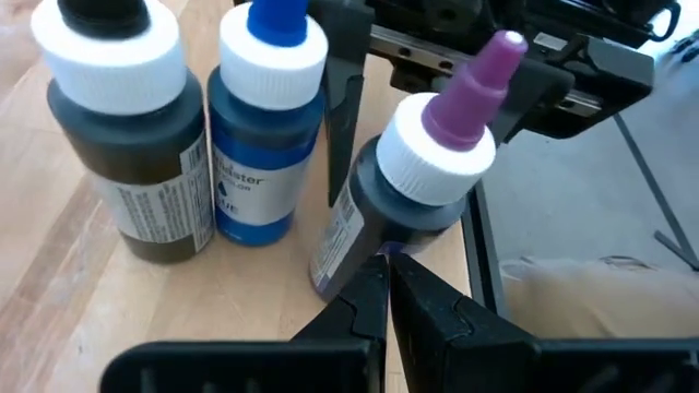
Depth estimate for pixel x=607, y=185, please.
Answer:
1626mm
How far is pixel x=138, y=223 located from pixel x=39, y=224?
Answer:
59mm
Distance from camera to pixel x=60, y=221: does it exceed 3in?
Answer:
Yes
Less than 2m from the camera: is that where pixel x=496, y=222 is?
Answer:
Yes
